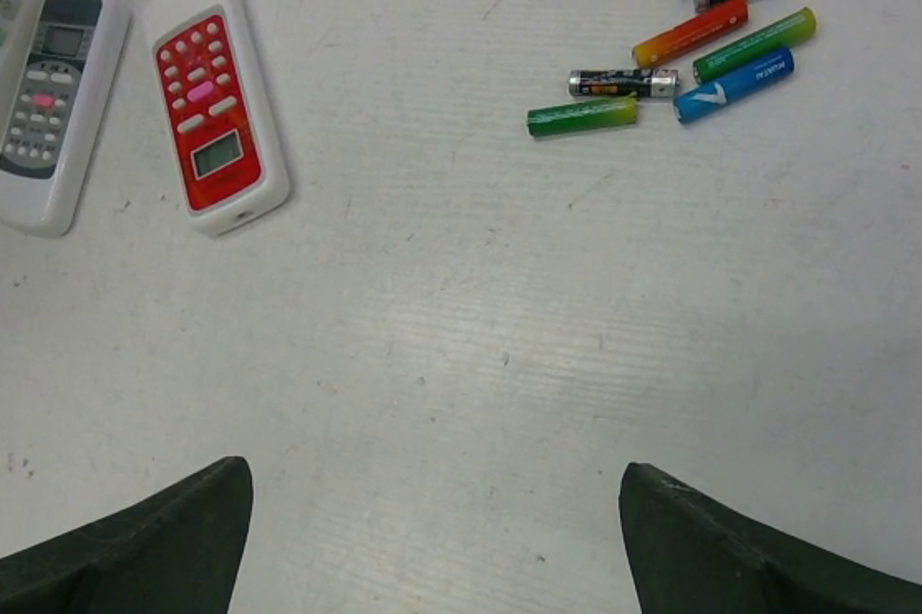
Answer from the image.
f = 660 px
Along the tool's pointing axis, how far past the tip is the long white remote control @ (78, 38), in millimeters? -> About 286 mm.
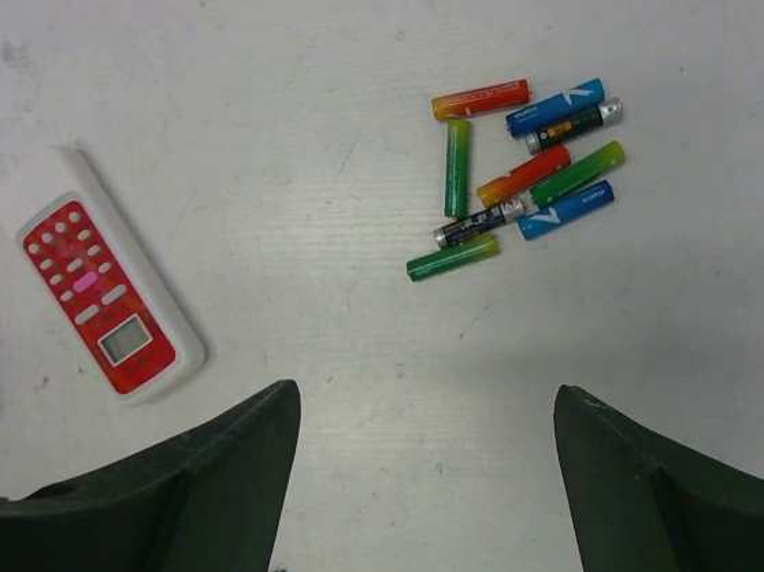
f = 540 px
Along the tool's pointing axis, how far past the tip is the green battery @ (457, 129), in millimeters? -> About 141 mm.
